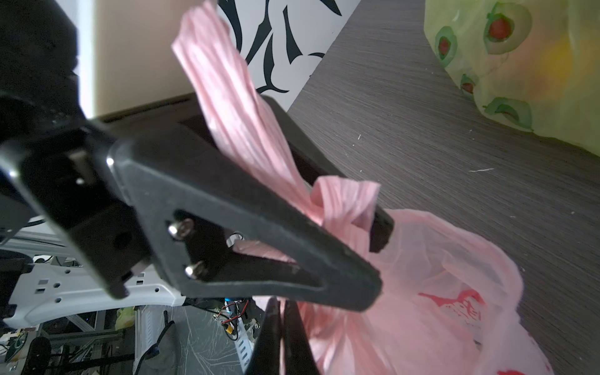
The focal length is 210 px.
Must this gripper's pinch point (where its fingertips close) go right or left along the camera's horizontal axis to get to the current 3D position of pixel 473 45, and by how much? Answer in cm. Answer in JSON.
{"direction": "right", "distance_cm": 18.4}

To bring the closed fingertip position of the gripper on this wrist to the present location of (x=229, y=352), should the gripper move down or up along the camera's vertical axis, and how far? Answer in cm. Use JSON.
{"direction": "down", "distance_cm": 26.8}

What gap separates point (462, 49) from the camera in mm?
223

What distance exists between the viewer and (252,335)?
1.349ft

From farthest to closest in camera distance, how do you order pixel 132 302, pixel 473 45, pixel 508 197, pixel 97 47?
pixel 132 302, pixel 508 197, pixel 473 45, pixel 97 47

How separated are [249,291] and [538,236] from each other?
316 mm

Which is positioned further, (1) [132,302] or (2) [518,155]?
(1) [132,302]

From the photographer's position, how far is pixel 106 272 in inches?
3.00

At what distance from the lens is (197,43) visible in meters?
0.059

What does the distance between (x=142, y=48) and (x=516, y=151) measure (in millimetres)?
372

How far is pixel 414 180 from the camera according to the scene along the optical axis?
31.8cm

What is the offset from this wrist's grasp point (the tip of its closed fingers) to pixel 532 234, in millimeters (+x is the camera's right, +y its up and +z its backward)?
(261, 5, -130)

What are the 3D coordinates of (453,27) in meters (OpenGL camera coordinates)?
(0.174, 0.160, -0.221)

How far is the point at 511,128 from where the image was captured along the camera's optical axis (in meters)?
0.263

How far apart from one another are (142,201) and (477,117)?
39.1 cm

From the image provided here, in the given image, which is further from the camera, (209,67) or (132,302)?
(132,302)

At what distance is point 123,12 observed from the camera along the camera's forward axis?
0.187ft

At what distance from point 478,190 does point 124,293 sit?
35.9 cm

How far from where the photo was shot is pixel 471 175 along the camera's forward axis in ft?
0.901

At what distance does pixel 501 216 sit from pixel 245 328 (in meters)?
0.445

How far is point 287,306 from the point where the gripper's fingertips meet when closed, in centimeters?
1.2

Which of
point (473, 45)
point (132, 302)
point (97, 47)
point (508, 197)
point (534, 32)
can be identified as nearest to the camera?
point (97, 47)

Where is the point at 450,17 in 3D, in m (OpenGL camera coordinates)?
(0.169, 0.168, -0.219)

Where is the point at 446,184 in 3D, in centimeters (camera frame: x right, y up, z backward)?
(21.8, 0.7, -28.9)

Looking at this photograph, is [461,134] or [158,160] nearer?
[158,160]

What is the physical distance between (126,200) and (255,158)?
0.042m

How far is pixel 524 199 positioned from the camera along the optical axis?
0.237 m
